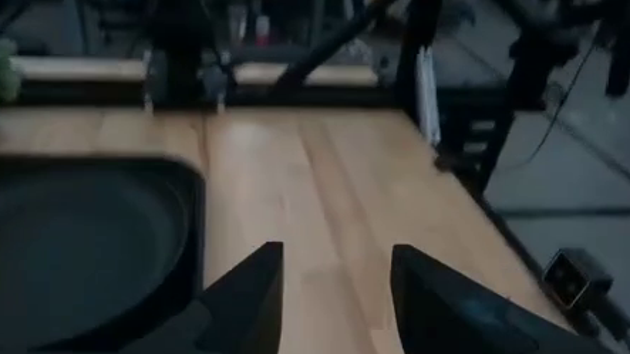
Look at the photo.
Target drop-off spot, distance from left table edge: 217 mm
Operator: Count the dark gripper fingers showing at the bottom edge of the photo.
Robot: There are two gripper fingers.
Operator: Any idea how far pixel (x=305, y=276) is from pixel (x=620, y=46)?
Robot: 524 mm
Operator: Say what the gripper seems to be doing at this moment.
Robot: Hovering over the table, holding nothing
Operator: Find the distance between pixel (x=216, y=3) and the spot located at (x=16, y=263).
Robot: 424 mm
Operator: In this picture, how far from the camera is the spot located at (x=16, y=263)?
Robot: 402 mm
Operator: Which is closer: pixel (x=216, y=3), pixel (x=305, y=276)?
Robot: pixel (x=305, y=276)
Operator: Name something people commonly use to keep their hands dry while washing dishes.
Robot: Rubber gloves
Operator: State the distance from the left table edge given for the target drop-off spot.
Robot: The target drop-off spot is given as 217 mm from the left table edge.
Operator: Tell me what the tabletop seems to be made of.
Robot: Light-coloured wood
